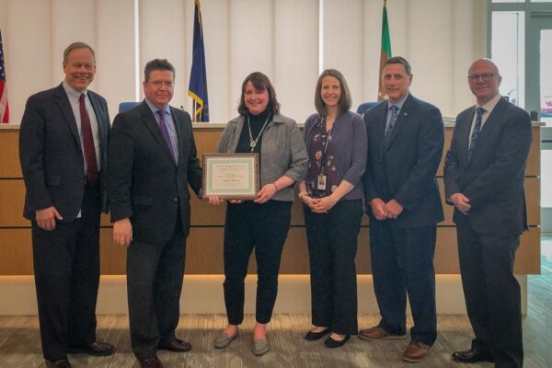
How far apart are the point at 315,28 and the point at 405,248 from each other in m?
3.82

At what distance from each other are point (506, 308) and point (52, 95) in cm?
241

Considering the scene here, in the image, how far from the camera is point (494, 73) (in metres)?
2.18

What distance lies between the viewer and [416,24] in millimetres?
5500

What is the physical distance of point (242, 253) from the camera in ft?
7.88

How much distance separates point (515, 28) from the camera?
227 inches

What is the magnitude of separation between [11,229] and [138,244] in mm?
1350

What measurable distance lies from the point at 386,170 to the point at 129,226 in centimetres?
136

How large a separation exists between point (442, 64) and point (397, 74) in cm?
355

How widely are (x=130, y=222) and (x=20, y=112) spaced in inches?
168

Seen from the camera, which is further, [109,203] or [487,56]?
[487,56]

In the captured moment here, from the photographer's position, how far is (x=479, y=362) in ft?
7.61

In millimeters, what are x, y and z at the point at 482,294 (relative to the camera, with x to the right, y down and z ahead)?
(1065, 571, 2289)

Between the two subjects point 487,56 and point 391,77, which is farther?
point 487,56

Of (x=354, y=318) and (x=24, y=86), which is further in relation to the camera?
(x=24, y=86)

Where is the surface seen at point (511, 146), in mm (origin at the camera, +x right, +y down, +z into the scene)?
(1101, -174, 2072)

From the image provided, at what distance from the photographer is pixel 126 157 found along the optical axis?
6.74 ft

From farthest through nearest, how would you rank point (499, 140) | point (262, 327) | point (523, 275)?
point (523, 275) > point (262, 327) > point (499, 140)

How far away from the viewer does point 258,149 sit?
2.35 meters

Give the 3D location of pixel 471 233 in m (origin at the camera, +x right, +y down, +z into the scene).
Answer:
(0.99, 0.25, 2.25)

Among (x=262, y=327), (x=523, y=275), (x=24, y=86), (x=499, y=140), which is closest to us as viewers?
(x=499, y=140)

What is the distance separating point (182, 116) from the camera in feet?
7.68

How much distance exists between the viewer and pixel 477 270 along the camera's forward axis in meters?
2.27
